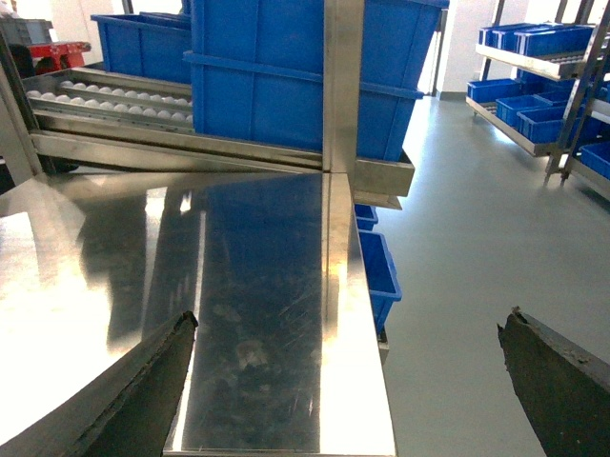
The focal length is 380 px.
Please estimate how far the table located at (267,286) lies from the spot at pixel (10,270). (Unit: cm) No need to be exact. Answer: Approximately 32 cm.
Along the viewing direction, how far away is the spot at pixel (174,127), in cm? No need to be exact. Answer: Approximately 92 cm.
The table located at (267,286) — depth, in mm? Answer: Approximately 443 mm.
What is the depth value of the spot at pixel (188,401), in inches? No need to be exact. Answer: Approximately 12 in.
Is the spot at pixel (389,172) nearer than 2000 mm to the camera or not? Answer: Yes.
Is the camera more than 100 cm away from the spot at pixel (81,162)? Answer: No.
